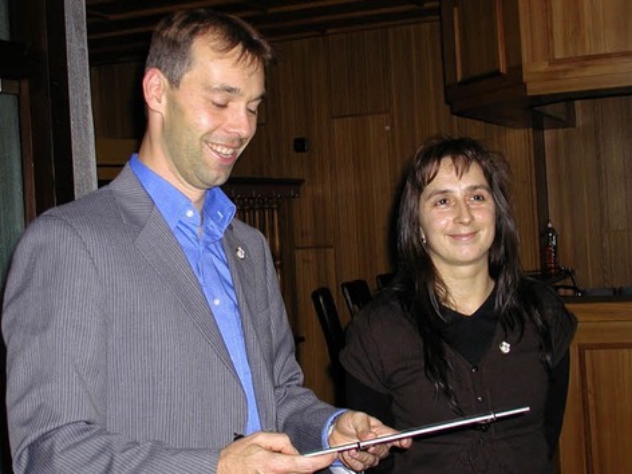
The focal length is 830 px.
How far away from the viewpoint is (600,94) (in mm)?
4009

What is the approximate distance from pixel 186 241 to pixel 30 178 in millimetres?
1367

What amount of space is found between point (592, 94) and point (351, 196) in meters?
3.05

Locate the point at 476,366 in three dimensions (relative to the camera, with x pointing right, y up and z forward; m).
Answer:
(0.35, -0.28, 1.81)

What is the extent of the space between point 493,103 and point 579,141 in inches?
71.3

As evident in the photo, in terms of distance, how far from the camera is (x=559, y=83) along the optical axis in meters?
3.82

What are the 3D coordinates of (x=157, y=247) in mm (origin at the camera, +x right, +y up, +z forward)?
(-255, -16, 1327)

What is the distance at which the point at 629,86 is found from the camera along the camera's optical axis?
375 cm

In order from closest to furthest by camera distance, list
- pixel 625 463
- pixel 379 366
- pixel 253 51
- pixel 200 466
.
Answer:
1. pixel 200 466
2. pixel 253 51
3. pixel 379 366
4. pixel 625 463

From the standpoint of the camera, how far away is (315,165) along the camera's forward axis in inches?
274

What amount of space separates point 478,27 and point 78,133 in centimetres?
251

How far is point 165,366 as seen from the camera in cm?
126

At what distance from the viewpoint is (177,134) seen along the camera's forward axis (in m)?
1.37

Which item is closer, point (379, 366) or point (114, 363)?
point (114, 363)

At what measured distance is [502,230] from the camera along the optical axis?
203cm

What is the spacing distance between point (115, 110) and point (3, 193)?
5384mm

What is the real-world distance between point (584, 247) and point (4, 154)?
4.45 metres

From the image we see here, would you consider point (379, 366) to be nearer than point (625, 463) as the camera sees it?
Yes

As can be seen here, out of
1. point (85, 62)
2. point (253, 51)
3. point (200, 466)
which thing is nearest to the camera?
point (200, 466)

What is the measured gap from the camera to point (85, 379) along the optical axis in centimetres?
115

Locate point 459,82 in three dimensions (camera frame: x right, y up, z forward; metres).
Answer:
(0.81, 0.87, 4.66)

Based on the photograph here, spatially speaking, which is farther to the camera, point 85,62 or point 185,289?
point 85,62

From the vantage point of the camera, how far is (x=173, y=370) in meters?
1.26
